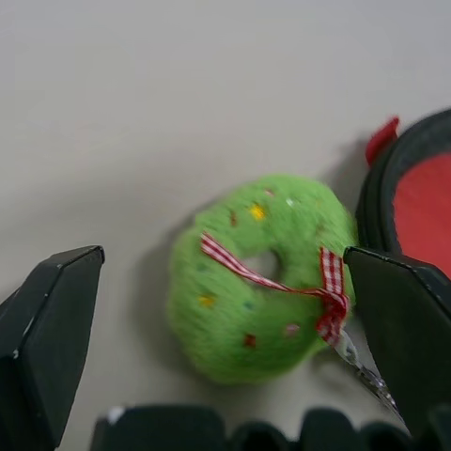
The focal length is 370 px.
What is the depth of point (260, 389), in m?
0.118
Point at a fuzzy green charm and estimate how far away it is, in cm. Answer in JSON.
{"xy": [242, 333], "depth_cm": 10.9}
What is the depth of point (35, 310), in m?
0.065
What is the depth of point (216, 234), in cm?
12.0
